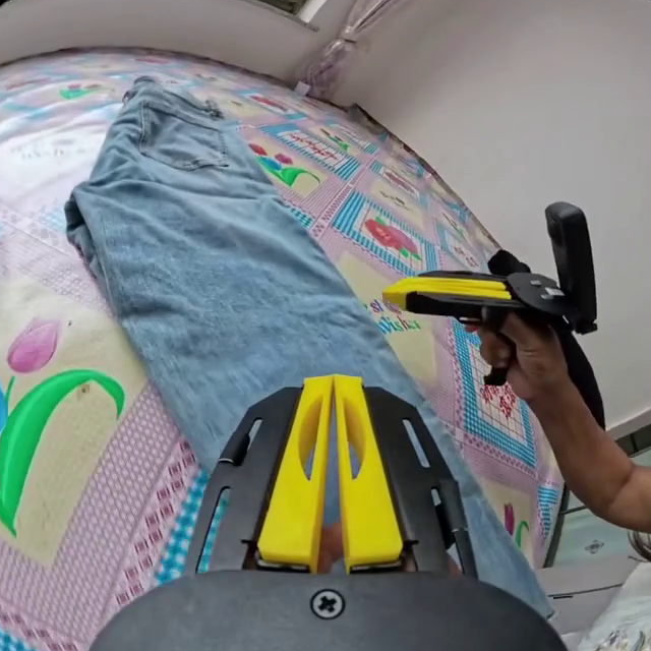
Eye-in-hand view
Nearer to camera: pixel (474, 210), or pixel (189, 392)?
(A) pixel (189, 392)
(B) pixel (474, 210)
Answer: A
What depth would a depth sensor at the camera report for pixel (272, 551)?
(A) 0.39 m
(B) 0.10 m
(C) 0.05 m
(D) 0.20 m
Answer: C
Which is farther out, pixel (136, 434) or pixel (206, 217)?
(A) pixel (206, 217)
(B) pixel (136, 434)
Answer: A
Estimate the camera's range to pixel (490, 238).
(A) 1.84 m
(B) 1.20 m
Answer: B
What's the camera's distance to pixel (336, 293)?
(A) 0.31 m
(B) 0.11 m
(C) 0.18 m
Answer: A
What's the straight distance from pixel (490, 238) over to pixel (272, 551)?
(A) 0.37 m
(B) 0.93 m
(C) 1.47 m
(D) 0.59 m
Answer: C
